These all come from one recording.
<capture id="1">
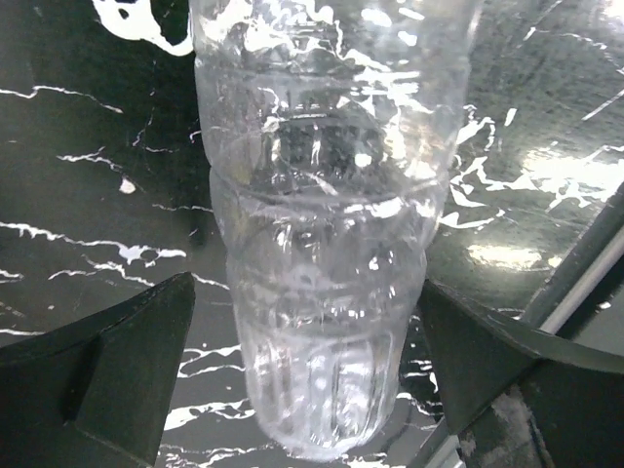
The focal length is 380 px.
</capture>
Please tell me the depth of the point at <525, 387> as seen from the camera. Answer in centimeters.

From the viewpoint of this photo, the point at <525, 387> is 7.9 centimetres away.

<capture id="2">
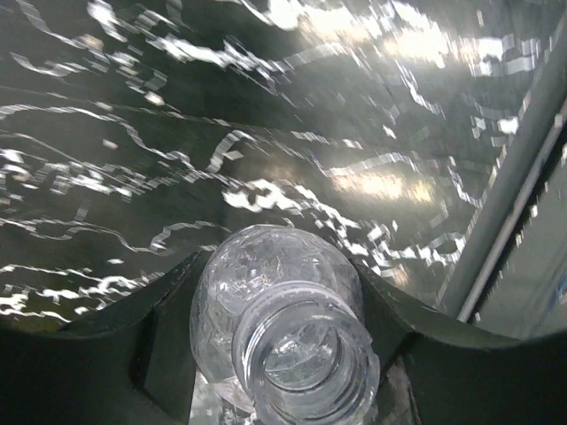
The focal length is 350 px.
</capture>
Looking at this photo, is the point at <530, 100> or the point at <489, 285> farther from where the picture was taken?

Of the point at <530, 100> and the point at <489, 285>, the more distant from the viewpoint is the point at <489, 285>.

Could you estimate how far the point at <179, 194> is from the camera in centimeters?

The distance from the camera to the point at <179, 194> is 26.7 centimetres.

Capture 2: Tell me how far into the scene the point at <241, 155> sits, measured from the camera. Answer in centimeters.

From the lens, the point at <241, 155> is about 25.4 centimetres away.

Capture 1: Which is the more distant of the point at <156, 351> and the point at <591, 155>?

Comparing the point at <156, 351> with the point at <591, 155>, the object at greater depth is the point at <591, 155>.

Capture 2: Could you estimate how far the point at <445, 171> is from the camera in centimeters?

Seen from the camera, the point at <445, 171> lies at a depth of 26.2 centimetres.

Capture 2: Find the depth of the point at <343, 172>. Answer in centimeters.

The point at <343, 172> is at a depth of 26.1 centimetres.

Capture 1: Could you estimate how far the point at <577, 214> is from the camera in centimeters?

Looking through the camera, the point at <577, 214> is about 16.7 centimetres away.

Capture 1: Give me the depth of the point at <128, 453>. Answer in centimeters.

The scene depth at the point at <128, 453> is 9.7 centimetres.

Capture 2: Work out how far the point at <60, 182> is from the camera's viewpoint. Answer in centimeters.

Seen from the camera, the point at <60, 182> lies at a depth of 26.1 centimetres.

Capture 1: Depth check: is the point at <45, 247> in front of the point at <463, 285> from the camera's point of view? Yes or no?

Yes.

